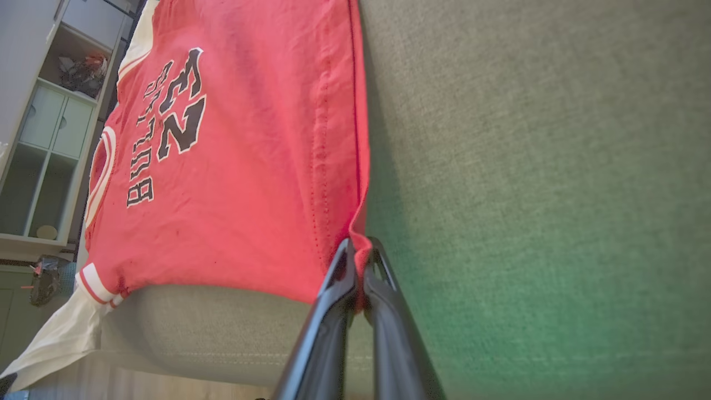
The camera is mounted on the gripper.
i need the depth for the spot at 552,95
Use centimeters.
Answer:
9.5
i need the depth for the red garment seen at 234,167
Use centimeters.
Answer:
18.1
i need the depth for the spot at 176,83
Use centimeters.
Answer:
24.7
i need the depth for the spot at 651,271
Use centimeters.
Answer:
7.9
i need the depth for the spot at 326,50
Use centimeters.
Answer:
14.2
